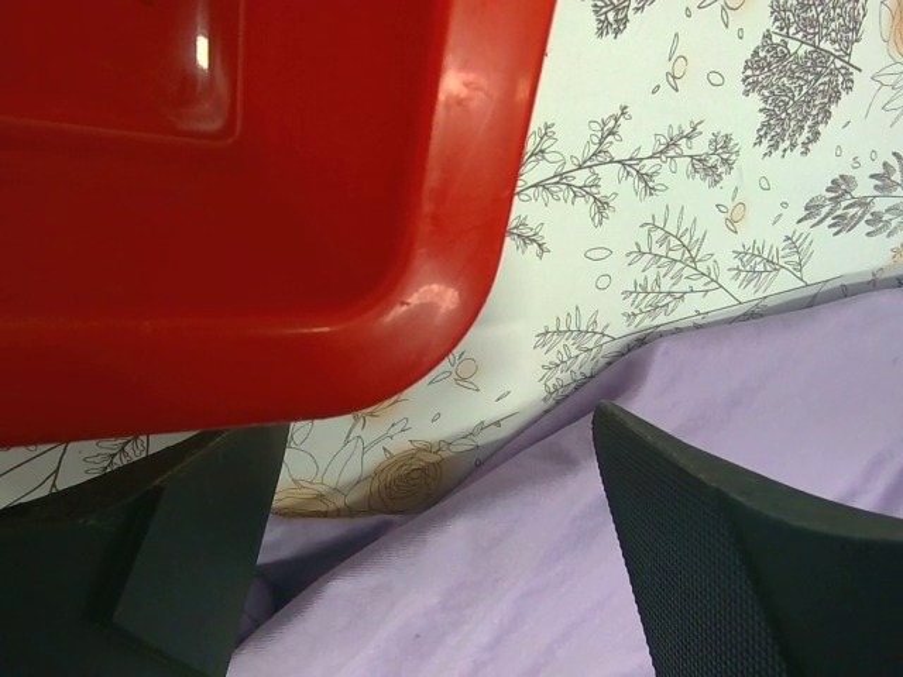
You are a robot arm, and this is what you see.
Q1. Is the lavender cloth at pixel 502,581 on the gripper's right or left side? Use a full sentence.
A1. In the photo, the lavender cloth at pixel 502,581 is found to the right of the gripper.

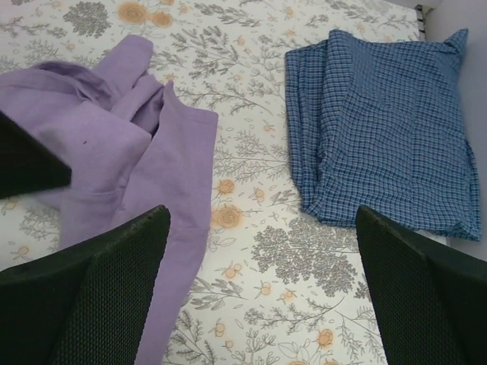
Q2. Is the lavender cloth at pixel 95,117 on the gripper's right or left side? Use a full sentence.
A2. In the photo, the lavender cloth at pixel 95,117 is found to the left of the gripper.

